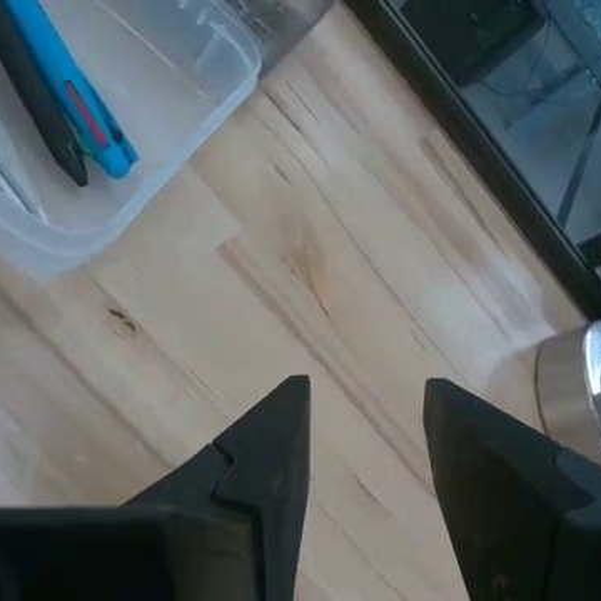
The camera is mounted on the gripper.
(1) what sideways move puts the gripper in line with the blue pen at (114, 156)? Use a full sentence.
Solution: Centering the tool tip on the blue pen at (114, 156) calls for a sideways translation of 0.083 m left.
(2) What is the distance between the camera and the blue pen at (114, 156)? Use a full sentence.
Solution: The range from the camera to the blue pen at (114, 156) is 0.190 m.
(3) Looking at the gripper, is the dark pen at (67, 147) off to its left or its right? Use a full sentence.
Solution: Measured against the claw, the dark pen at (67, 147) lies left.
